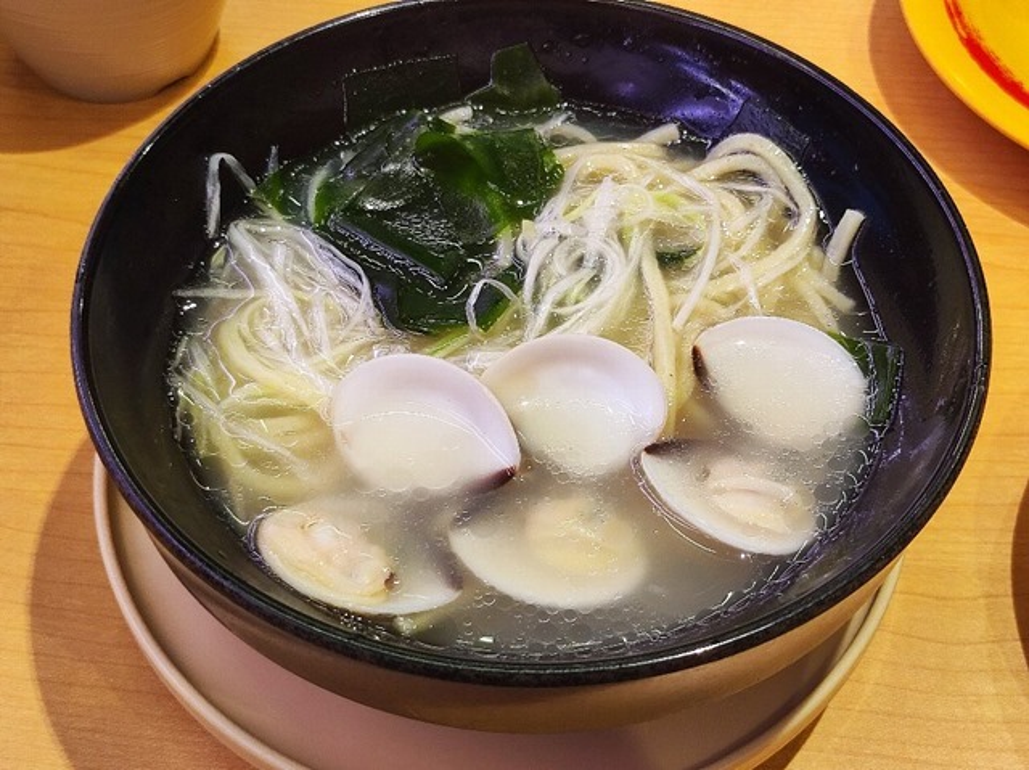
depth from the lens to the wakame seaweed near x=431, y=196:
34 cm
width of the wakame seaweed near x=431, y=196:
6 cm
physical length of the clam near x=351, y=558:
4 cm
